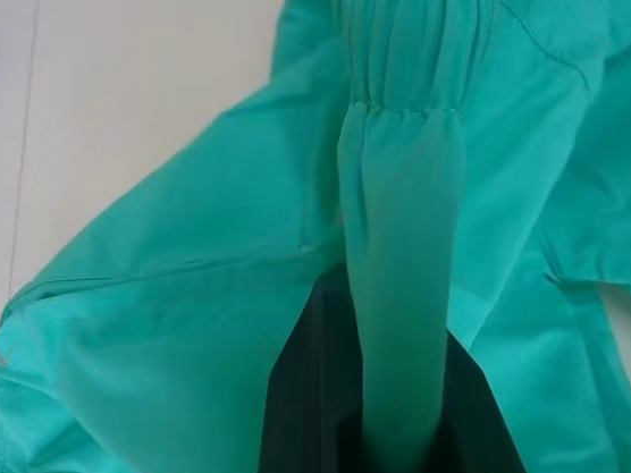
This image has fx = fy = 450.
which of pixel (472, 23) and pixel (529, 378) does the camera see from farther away Pixel (529, 378) is the more distant one.
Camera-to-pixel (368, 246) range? 6.6 cm.
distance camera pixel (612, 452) About 13.2 cm from the camera.
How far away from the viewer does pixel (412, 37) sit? That's 7.6 cm.
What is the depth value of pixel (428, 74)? Its depth is about 7.6 cm.
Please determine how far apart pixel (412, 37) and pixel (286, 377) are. Looks like 5.9 cm.
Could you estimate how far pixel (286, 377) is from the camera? 6.1 cm from the camera.
